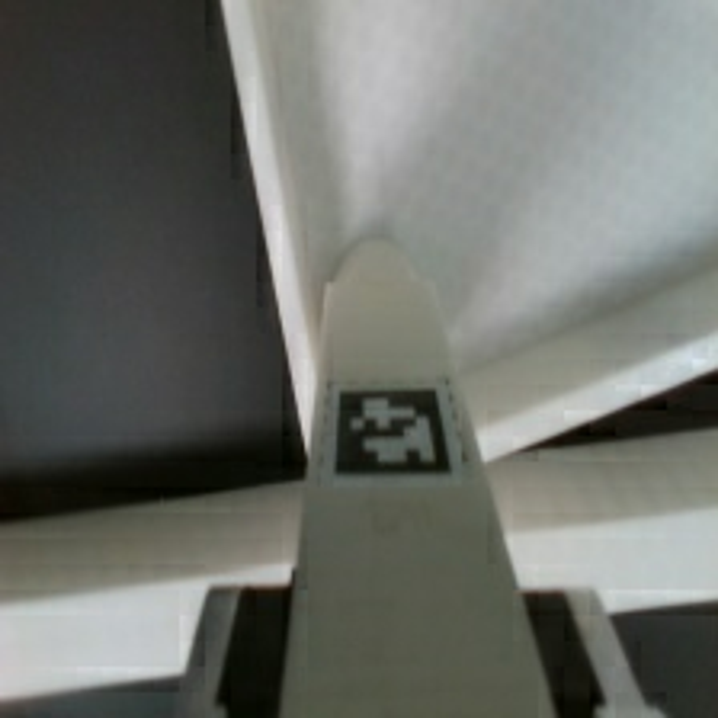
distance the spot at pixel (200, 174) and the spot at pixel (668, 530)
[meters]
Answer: I get 0.154 meters.
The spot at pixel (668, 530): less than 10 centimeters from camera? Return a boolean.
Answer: false
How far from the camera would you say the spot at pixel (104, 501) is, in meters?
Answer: The spot at pixel (104, 501) sits about 0.187 meters away.
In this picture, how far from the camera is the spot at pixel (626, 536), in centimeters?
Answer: About 14.2 centimeters.
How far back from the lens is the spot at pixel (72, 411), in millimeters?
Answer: The depth is 179 millimeters.
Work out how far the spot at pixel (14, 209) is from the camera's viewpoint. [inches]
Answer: I'd estimate 6.5 inches.
